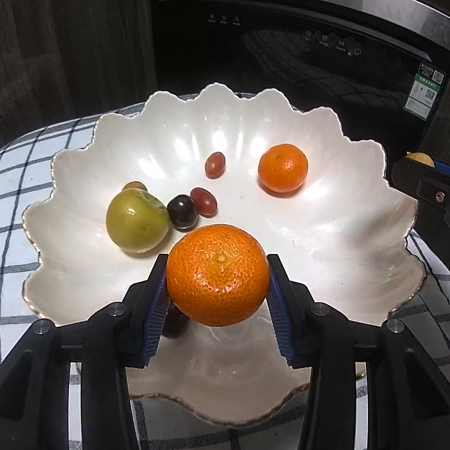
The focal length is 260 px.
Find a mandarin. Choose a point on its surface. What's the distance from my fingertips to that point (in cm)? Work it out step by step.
Where the fingertips would meet: at (216, 262), depth ≈ 13.1 cm
Mandarin: at (217, 275), depth ≈ 9.3 cm
Ahead = object depth - fingertip depth = 9.3 - 13.1 = -3.8 cm
Right of the fingertips ≈ 0.1 cm
Down from the fingertips ≈ -0.5 cm
Straight-line distance = sqrt(ahead^2 + right^2 + down^2) = sqrt((-3.8)^2 + 0.1^2 + (-0.5)^2) = 3.8 cm
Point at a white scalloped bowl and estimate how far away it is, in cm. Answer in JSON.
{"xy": [339, 245], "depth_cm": 19.3}
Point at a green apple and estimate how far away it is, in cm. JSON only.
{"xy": [137, 219], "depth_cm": 17.2}
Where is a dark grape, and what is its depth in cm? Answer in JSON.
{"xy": [181, 212], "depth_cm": 20.1}
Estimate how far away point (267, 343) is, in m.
0.146
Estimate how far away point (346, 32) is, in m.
0.299
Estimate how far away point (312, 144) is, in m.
0.243
